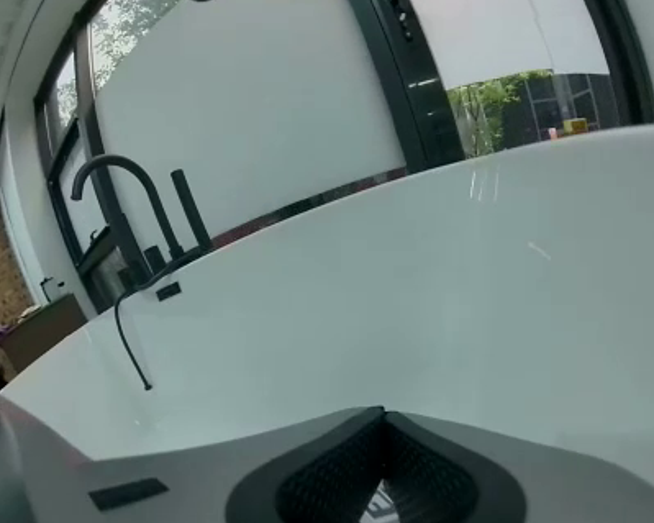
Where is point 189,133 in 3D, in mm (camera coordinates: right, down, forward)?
(-590, -531, 975)

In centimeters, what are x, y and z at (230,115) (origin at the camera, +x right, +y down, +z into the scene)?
(-38.2, -54.7, 89.1)

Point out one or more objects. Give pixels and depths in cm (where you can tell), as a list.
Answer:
- black tap [164,220]: 55.3 cm
- tub wall [607,297]

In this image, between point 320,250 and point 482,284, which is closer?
point 482,284

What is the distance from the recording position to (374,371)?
398 mm

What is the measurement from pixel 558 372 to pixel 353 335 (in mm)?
336

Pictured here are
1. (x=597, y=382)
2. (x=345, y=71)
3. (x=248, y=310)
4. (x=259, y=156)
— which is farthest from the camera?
(x=259, y=156)

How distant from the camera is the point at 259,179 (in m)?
0.937

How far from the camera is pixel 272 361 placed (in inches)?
18.79

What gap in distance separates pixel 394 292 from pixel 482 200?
7.36 inches

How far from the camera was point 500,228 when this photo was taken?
0.279 meters

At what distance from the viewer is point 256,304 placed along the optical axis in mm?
468

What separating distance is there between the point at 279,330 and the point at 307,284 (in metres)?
0.111

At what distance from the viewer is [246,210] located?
3.282ft

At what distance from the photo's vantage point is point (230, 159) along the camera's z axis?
0.951 metres

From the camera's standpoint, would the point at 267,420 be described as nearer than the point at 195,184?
Yes

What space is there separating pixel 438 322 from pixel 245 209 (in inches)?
34.53

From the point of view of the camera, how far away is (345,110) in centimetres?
76.0
